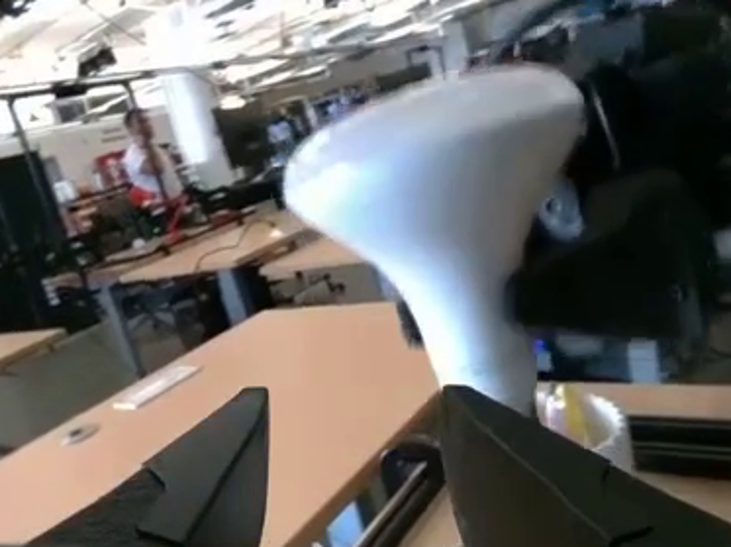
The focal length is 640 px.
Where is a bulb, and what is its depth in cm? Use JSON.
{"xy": [422, 179], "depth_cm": 18.1}
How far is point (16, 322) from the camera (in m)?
3.745
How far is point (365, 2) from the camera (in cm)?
524.3
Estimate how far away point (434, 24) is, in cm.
526.1
